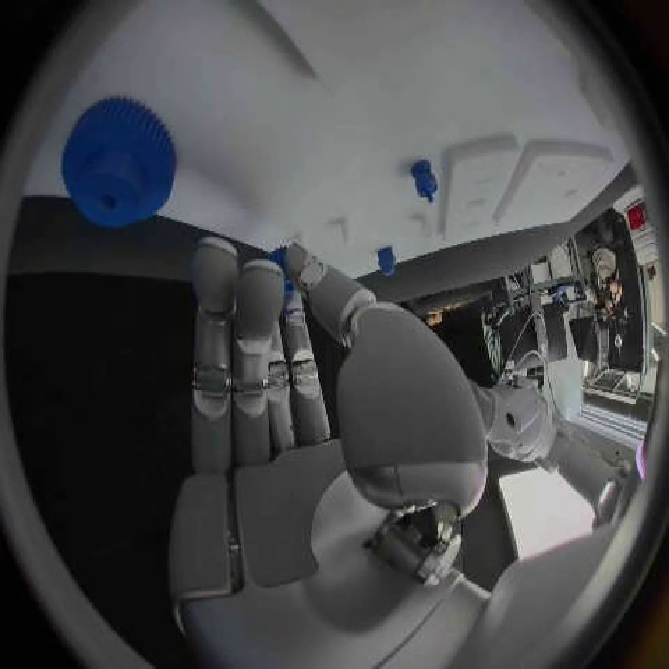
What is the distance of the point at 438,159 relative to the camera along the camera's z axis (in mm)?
85

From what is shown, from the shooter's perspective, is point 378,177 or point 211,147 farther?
point 378,177

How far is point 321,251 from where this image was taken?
0.624 ft

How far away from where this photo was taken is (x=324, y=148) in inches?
3.09

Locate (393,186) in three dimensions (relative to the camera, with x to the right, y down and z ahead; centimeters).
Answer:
(4.4, -8.2, 11.0)

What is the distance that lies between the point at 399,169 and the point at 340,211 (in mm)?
51

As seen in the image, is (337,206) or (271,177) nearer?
(271,177)

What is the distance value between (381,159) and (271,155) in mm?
61

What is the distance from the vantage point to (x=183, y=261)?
0.489ft

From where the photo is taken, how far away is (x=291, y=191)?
10.4cm

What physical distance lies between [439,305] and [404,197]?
1.440 m

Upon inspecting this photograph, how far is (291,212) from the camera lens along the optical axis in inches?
4.86

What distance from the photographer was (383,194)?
11.8 cm

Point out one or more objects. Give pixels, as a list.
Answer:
- blue gear [119,159]

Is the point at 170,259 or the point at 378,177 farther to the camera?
the point at 170,259

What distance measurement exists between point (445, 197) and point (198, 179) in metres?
0.170

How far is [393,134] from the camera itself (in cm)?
7.2

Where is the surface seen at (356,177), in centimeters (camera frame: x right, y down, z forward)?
(1.7, -7.8, 10.1)
